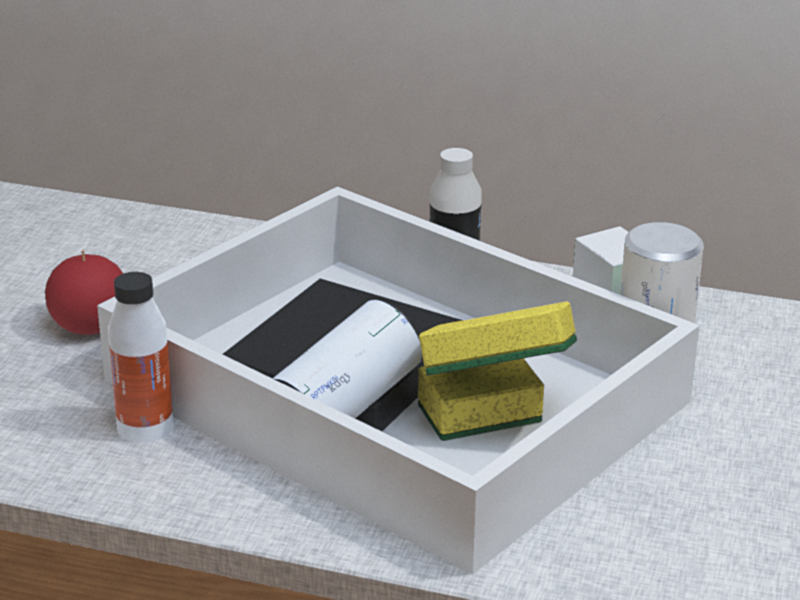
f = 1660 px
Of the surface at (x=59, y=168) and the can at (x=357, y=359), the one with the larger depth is the surface at (x=59, y=168).
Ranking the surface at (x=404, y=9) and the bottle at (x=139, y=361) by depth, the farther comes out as the surface at (x=404, y=9).
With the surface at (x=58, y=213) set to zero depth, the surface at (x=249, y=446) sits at -0.38 m.
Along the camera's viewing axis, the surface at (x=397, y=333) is 1.33 m out.
